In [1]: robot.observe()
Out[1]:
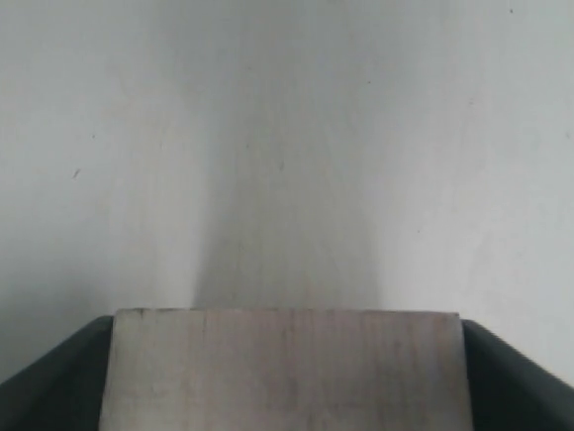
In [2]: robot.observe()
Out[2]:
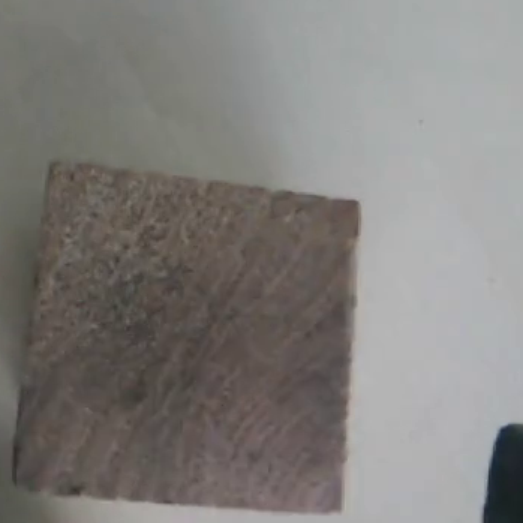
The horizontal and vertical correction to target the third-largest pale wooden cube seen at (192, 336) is zero inches to the left and one inch up.
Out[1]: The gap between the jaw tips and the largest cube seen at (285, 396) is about one inch.
